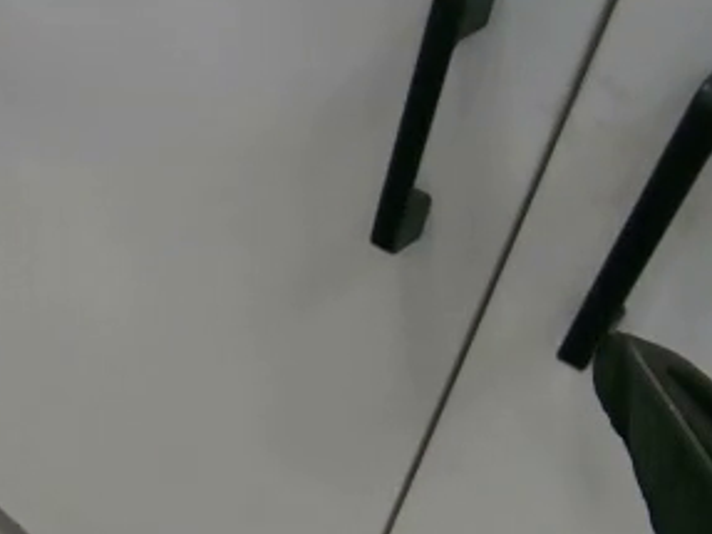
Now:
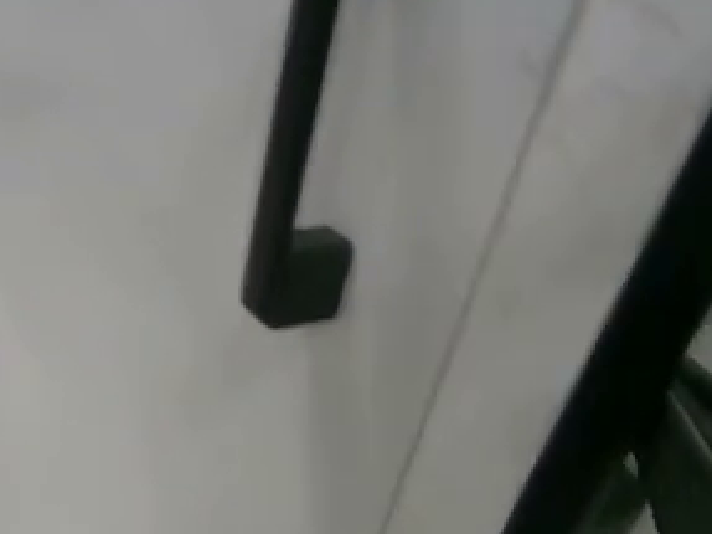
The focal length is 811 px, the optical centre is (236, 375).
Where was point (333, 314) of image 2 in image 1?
[418, 246]
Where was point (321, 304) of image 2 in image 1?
[411, 238]
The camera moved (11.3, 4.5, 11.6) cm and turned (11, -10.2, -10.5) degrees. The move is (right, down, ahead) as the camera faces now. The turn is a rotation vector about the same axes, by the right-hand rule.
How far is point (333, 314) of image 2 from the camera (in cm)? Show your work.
In image 1: (418, 246)
Lens distortion: small
With the camera's turn undone = (418, 246) rotated by (-11, 10.2, 10.5) degrees = (583, 450)
Shift in x = 583 - 333 = 250 px
Pixels from centre = 583 - 236 = 347 px
Depth = (focal length · move right - pixels from centre · move ahead) / shift = (811 · 11.3 - 347 · 11.6) / 250 = (9164.3 - 4025.2) / 250 = 5139.1 / 250 = 20.6 cm
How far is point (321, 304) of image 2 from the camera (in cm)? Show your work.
In image 1: (411, 238)
Lens distortion: small
With the camera's turn undone = (411, 238) rotated by (-11, 10.2, 10.5) degrees = (576, 441)
Shift in x = 576 - 321 = 255 px
Pixels from centre = 576 - 236 = 340 px
Depth = (focal length · move right - pixels from centre · move ahead) / shift = (811 · 11.3 - 340 · 11.6) / 255 = (9164.3 - 3944) / 255 = 5220.3 / 255 = 20.5 cm
